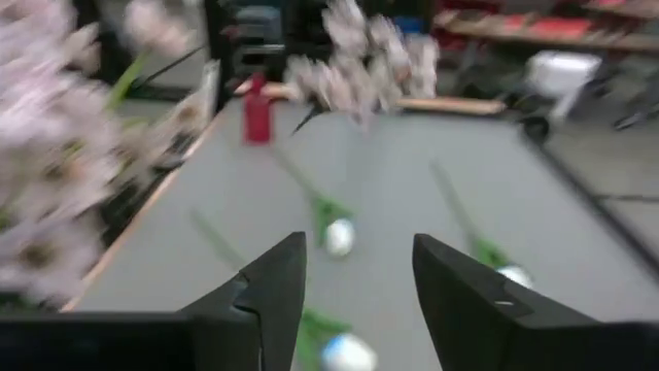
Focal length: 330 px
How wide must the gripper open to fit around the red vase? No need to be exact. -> About 48 mm across.
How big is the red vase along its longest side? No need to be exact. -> Somewhere around 131 mm.
